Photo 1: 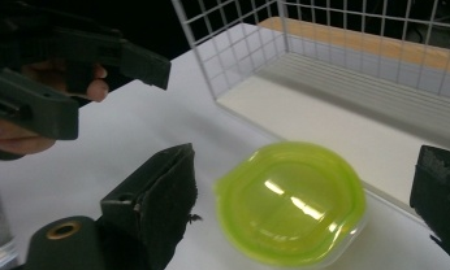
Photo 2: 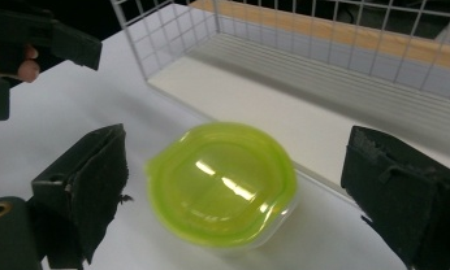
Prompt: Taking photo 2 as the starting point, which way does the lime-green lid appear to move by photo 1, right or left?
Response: right

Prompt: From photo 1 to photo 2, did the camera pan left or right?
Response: right

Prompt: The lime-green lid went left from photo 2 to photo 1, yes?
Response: no

